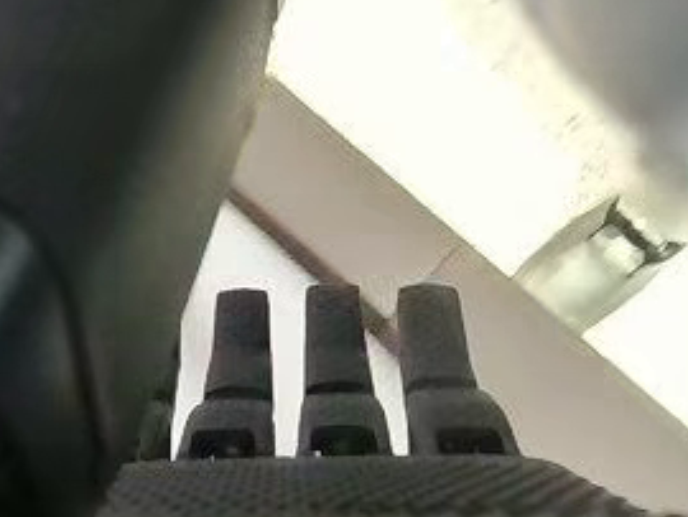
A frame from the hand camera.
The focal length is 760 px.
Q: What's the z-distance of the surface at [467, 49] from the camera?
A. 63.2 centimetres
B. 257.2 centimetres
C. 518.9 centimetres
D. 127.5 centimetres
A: A.
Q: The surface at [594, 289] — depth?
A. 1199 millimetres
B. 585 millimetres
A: B.
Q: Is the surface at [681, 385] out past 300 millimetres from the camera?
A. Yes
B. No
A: A.
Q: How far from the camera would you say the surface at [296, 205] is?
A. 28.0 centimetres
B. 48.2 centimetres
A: B.
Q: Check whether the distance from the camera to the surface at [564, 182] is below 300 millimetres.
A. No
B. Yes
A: A.
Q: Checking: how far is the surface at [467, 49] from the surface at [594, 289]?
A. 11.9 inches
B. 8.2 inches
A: B.
